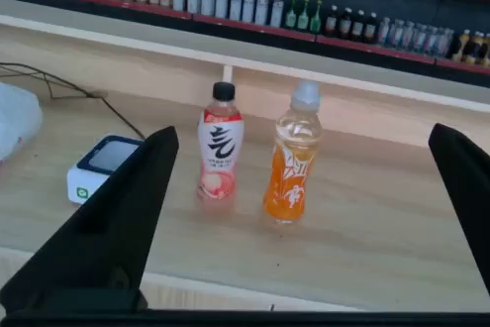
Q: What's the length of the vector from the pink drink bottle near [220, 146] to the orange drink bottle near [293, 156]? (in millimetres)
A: approximately 93 mm
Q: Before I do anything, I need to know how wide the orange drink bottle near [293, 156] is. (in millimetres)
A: approximately 54 mm
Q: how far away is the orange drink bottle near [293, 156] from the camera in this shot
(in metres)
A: approximately 0.415 m
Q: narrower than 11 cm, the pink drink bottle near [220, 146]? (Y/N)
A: Y
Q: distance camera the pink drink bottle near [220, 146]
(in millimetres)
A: approximately 409 mm
